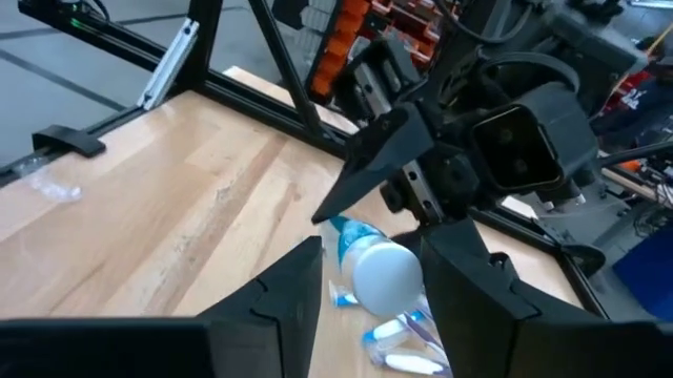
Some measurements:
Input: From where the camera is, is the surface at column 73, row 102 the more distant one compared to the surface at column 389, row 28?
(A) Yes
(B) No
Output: B
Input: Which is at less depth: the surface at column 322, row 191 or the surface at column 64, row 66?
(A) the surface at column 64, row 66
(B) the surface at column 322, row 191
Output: B
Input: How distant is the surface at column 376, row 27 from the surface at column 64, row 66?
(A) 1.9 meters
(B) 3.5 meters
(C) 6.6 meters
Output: A
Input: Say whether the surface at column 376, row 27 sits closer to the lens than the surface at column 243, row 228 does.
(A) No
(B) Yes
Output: A
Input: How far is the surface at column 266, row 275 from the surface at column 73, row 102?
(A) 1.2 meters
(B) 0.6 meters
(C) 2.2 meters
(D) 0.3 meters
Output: C
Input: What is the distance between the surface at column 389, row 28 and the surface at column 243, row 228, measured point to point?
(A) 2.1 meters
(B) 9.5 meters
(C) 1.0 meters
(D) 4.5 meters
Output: A
